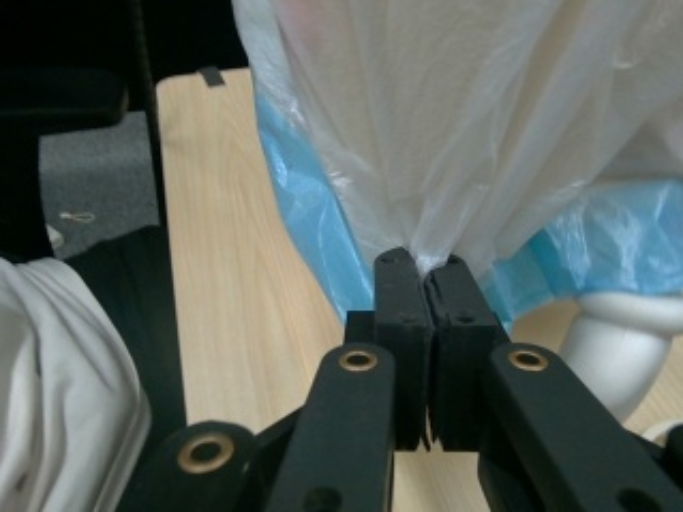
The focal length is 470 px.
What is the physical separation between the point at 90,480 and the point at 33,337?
104 millimetres

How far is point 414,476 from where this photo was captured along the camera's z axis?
273 millimetres

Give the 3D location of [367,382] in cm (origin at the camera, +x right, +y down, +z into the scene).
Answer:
(0.4, 1.8, 6.7)

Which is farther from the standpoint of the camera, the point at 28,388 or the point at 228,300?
the point at 228,300

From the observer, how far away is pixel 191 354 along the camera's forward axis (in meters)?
0.329

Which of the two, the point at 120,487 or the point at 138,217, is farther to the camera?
the point at 138,217

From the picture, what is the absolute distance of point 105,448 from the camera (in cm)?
30.2

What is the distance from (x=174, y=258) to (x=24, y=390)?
134mm

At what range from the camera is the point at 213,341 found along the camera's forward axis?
1.098ft

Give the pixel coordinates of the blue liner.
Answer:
(660,241)

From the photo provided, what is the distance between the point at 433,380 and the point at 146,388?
0.331 metres

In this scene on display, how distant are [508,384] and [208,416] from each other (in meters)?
0.270

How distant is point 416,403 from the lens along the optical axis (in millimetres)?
82

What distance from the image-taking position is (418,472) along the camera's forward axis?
0.274 metres

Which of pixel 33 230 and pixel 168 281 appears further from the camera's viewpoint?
pixel 33 230

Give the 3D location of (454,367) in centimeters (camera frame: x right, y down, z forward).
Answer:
(2.0, 1.9, 8.0)

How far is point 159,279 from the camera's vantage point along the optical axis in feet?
1.438

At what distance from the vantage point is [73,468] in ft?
0.944
